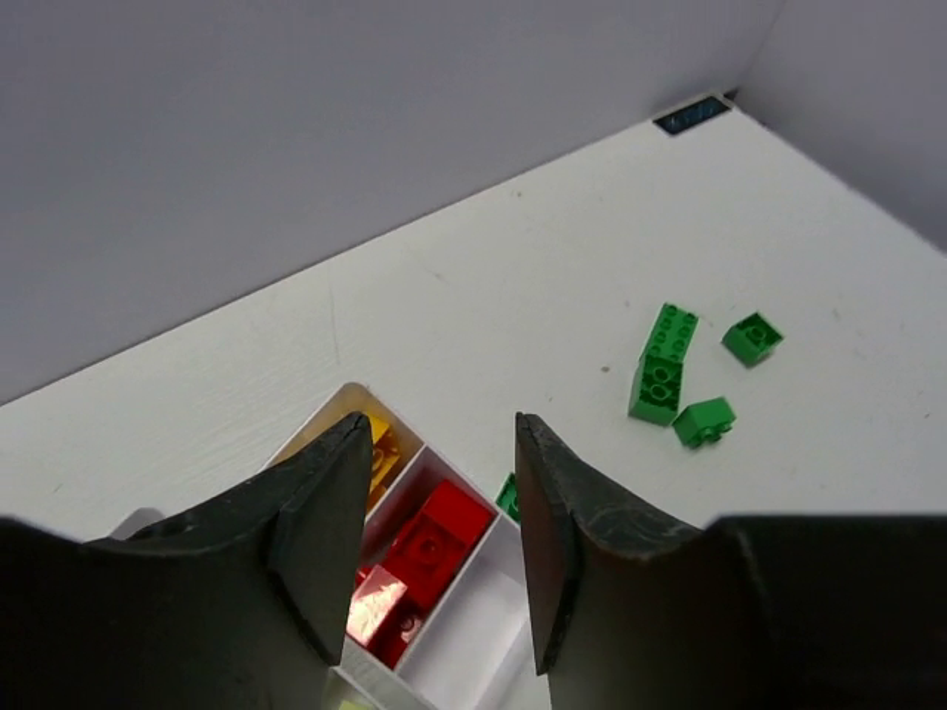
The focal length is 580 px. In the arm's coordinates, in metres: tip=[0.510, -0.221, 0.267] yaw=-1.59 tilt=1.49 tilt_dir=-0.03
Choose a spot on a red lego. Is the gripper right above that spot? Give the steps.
Red lego: at (432, 546)
Spot straight below the gripper: (423, 591)
Error right in the picture: about 0.004 m
Error up in the picture: about 0.021 m
Picture right, in the arm's axes = (cos(yaw), sin(yaw)) = (cos(-1.59), sin(-1.59)) = (-0.019, -1.000)
Picture up, in the arm's axes = (-sin(yaw), cos(yaw)) = (1.000, -0.019)
Move = error right * picture right + error up * picture up = 0.004 * (-0.019, -1.000) + 0.021 * (1.000, -0.019) = (0.021, -0.004) m
New position = tip + move = (0.510, -0.221) + (0.021, -0.004) = (0.531, -0.225) m
Length of the move = sqrt(0.021^2 + (-0.004)^2) = 0.021 m
Lined up (within 0.02 m)? 0.021 >= 0.02, so no
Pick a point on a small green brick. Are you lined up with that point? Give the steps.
Small green brick: at (750, 339)
Spot straight below the gripper: (423, 591)
Error right in the picture: about 0.259 m
Error up in the picture: about 0.213 m
Picture right, in the arm's axes = (cos(yaw), sin(yaw)) = (cos(-1.59), sin(-1.59)) = (-0.019, -1.000)
Picture up, in the arm's axes = (-sin(yaw), cos(yaw)) = (1.000, -0.019)
Move = error right * picture right + error up * picture up = 0.259 * (-0.019, -1.000) + 0.213 * (1.000, -0.019) = (0.208, -0.263) m
New position = tip + move = (0.510, -0.221) + (0.208, -0.263) = (0.718, -0.484) m
Length of the move = sqrt(0.208^2 + (-0.263)^2) = 0.335 m
Lined up (within 0.02 m)? 0.335 >= 0.02, so no
